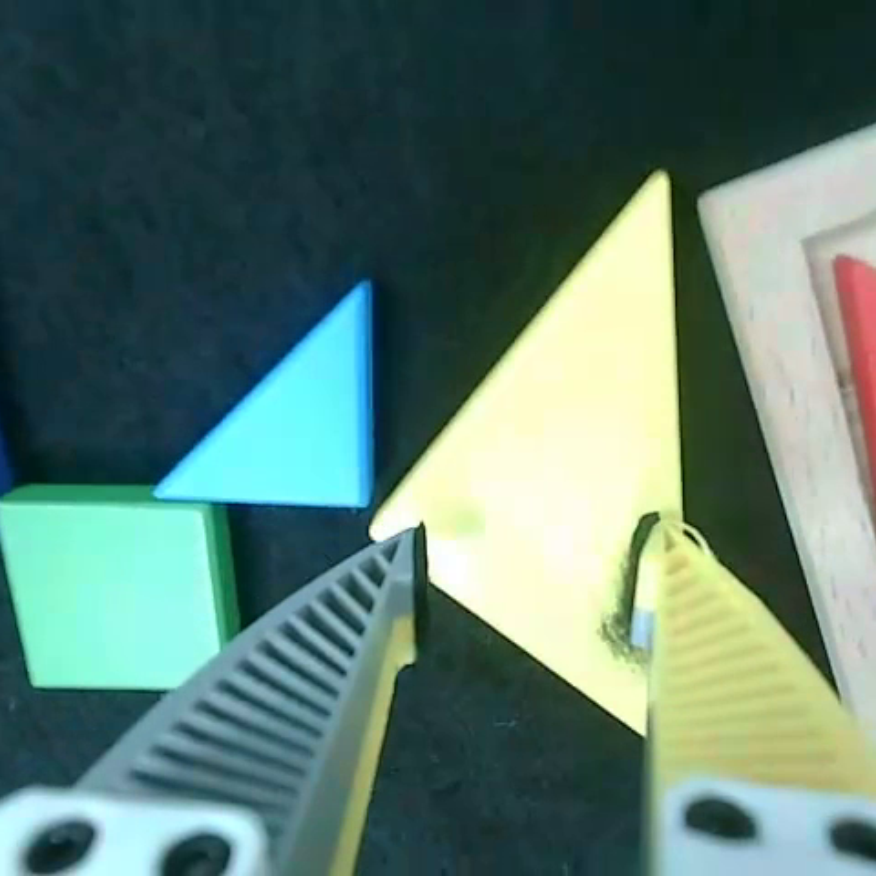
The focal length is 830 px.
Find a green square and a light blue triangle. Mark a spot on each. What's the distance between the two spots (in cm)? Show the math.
Green square: pixel (117, 583), depth: about 12.9 cm
Light blue triangle: pixel (294, 427), depth: about 12.1 cm
Difference across the image: about 3.8 cm
Depth difference = 12.9 - 12.1 = 0.8 cm
Straight-line distance = sqrt(difference across the image^2 + depth difference^2) = sqrt(3.8^2 + 0.8^2) = 3.9 cm
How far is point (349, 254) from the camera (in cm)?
12.0
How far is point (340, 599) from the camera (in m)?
0.105
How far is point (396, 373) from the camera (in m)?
0.125
